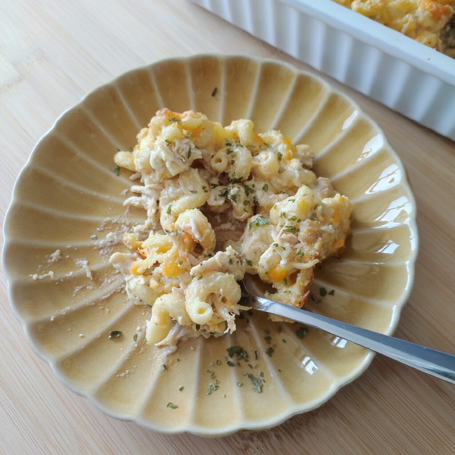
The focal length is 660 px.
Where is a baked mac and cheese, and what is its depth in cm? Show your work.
Pixel: (223, 222)
Edges: (126, 291), (310, 158)
Size in the image = √((310 − 126)² + (291 − 158)²) = 227 px
Physical size ≈ 10.8 cm
Distance = focal length × physical size / size in the image = 660 × 10.8 / 227 = 31.4 cm
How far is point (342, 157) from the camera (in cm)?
34.9
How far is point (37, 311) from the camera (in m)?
0.298
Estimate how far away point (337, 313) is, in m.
0.309
